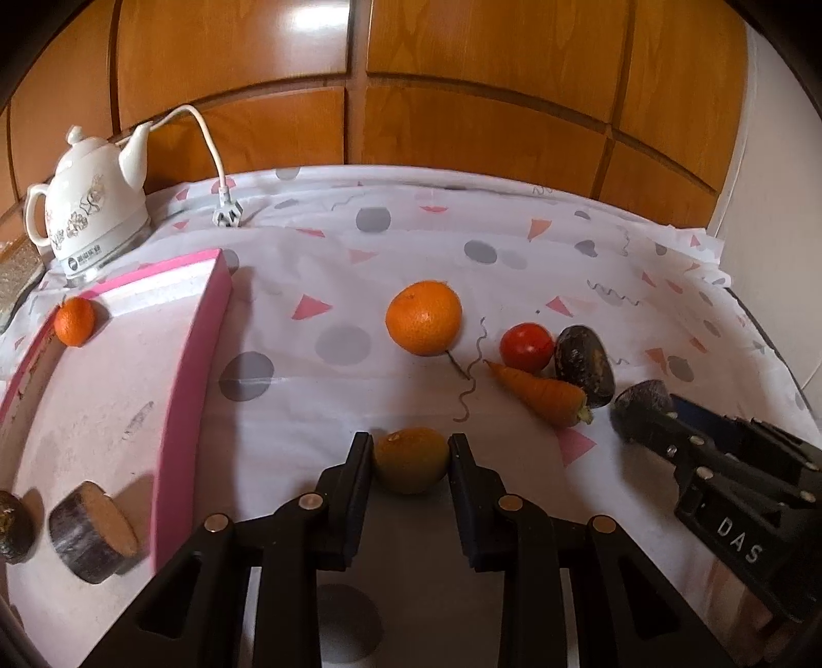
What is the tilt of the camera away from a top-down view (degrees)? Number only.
49
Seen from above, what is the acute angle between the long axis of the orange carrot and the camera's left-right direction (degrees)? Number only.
50
